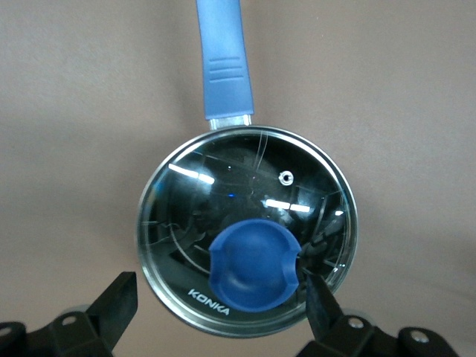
<question>gripper to the blue knob: go left or go right?
A: left
B: right</question>
<answer>B: right</answer>
<question>Can you tell me the distance from the gripper's fingers to the pot handle?
A: 21.3cm
B: 15.1cm</question>
<answer>B: 15.1cm</answer>
<question>Along the approach direction, how far is the blue knob past the fingertips?</question>
<answer>1.5cm</answer>
